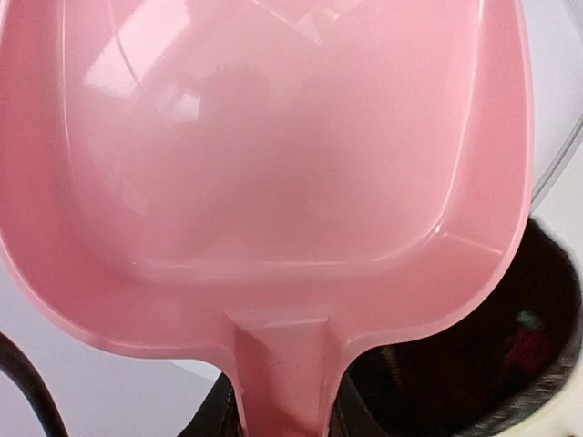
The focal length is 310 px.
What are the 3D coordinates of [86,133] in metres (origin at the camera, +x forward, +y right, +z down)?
(0.074, -0.056, -0.023)

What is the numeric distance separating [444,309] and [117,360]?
654mm

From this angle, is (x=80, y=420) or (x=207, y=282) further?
(x=80, y=420)

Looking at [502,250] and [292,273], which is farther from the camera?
[292,273]

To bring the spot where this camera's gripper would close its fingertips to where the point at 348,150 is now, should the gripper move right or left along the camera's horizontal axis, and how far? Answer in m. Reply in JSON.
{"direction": "right", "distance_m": 0.019}

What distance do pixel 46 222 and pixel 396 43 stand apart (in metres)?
0.111

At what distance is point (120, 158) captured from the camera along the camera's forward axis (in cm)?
7.7

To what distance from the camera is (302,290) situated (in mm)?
84

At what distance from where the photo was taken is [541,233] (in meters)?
0.198

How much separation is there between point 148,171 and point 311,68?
0.053 metres

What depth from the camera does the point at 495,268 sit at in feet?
0.219

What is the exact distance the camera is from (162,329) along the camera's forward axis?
0.066m

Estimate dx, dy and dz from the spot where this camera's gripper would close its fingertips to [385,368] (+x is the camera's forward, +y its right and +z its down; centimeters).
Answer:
(24.7, 12.9, 14.1)

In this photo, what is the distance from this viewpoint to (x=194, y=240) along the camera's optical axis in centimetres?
8.5

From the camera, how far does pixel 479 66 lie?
0.076 meters

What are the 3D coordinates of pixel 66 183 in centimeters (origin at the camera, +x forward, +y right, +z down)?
(7.4, -6.2, -0.9)

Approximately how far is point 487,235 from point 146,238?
0.319 feet

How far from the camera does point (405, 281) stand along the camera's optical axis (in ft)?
0.272

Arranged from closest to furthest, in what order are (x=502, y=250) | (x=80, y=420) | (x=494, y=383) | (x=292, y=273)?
(x=502, y=250), (x=292, y=273), (x=494, y=383), (x=80, y=420)

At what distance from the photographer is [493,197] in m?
0.073

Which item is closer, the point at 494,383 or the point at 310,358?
the point at 310,358

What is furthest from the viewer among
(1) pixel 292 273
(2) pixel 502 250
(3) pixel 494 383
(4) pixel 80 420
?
(4) pixel 80 420

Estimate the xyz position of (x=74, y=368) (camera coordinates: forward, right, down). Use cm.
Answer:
(43.2, -38.5, 28.6)

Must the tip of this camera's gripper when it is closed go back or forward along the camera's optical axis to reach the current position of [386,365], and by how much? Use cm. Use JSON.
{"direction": "forward", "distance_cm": 25.0}

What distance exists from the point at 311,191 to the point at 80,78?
7.5 cm

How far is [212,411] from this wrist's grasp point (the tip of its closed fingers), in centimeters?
4.2
